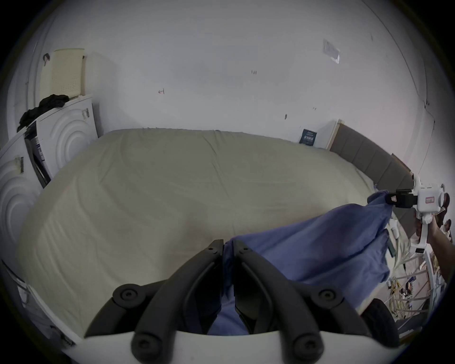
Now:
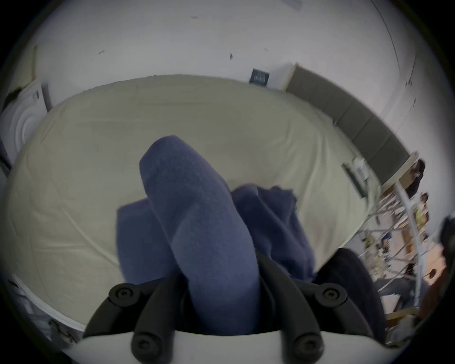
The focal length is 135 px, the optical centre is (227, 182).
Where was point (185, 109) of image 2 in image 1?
[277, 194]
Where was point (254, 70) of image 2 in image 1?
[304, 130]
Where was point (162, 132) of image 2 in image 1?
[272, 223]
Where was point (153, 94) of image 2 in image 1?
[236, 165]
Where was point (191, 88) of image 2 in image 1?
[265, 159]
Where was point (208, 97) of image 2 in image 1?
[286, 175]
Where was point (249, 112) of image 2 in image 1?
[320, 194]
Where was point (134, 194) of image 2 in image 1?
hidden
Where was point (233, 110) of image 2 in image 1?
[310, 194]
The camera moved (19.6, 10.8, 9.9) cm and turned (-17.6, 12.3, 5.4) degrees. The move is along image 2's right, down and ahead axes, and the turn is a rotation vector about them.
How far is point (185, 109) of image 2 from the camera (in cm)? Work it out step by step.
Same point in image 1: (277, 194)
Lens distortion: too large to triangulate
Depth by eye ≈ 35.2 cm
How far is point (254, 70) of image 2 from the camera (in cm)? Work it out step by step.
Same point in image 1: (304, 130)
Lens distortion: too large to triangulate
Depth by eye ≈ 86.7 cm
